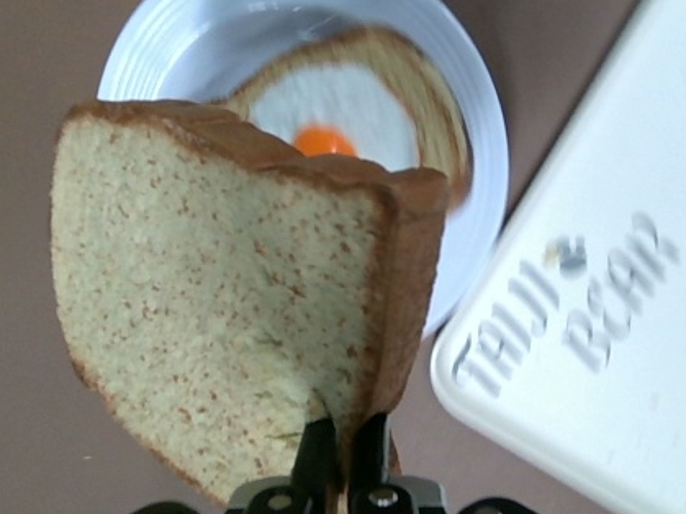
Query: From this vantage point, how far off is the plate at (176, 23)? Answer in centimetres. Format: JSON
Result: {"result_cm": 31.7}
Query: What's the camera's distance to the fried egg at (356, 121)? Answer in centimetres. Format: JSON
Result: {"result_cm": 28.7}
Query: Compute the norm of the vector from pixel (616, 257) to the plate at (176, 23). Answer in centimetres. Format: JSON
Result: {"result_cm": 25.4}
